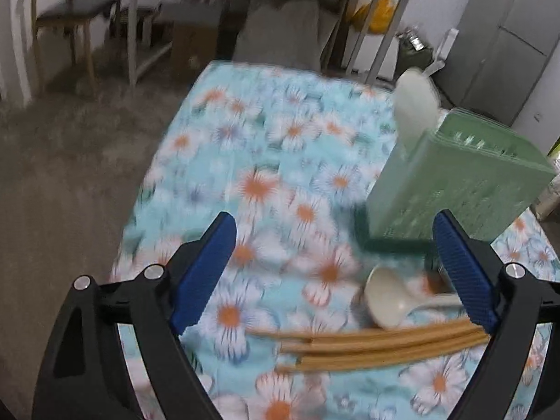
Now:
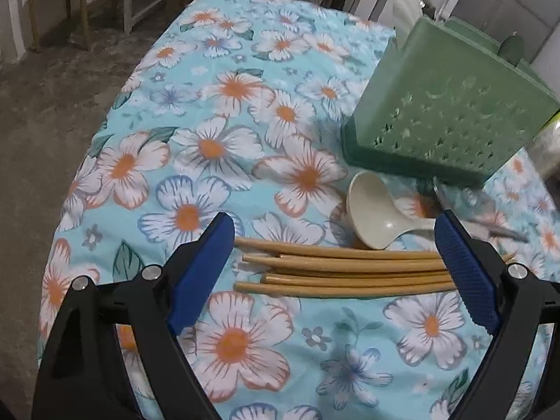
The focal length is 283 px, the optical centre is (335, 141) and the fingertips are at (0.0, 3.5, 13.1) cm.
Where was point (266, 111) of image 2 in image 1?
[287, 212]
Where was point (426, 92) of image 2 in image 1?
[431, 190]
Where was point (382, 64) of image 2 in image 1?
[390, 165]
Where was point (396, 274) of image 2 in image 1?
[408, 345]
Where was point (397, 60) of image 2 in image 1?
[405, 168]
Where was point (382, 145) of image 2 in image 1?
[393, 234]
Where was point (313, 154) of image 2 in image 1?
[333, 250]
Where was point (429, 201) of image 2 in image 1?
[436, 277]
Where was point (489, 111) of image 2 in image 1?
[488, 195]
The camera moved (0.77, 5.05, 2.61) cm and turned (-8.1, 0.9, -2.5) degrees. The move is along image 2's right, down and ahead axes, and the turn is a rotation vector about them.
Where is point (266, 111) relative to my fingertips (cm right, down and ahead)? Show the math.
Same point in image 1: (287, 212)
Lens distortion: small
Corrected for the turn = (287, 212) rotated by (8.1, -0.9, 2.5) degrees = (282, 169)
Shift in y = 169 - 111 = 58 px
Pixels from centre = 169 - 141 = 28 px
Depth = (focal length · move down - pixels from centre · move ahead) / shift = (283 · 5.05 - 28 · 2.61) / 58 = (1429.15 - 73.08) / 58 = 1356.07 / 58 = 23.4 cm
Right of the camera ≈ -5.9 cm
Down from the camera ≈ -2.5 cm
Offset = (right, down, depth) - fingertips = (-5.9, -2.5, 23.4) - (0.0, 3.5, 13.1) = (-5.9, -6.0, 10.3) cm
Between the fingers? no
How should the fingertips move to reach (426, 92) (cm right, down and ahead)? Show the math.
Same point in image 1: (431, 190)
Lens distortion: too large to triangulate
Depth ≈ 20.1 cm
Right of the camera ≈ 6.8 cm
Down from the camera ≈ -3.7 cm
Offset = (right, down, depth) - fingertips = (6.8, -3.7, 20.1) - (0.0, 3.5, 13.1) = (6.8, -7.2, 7.0) cm
Between the fingers? no
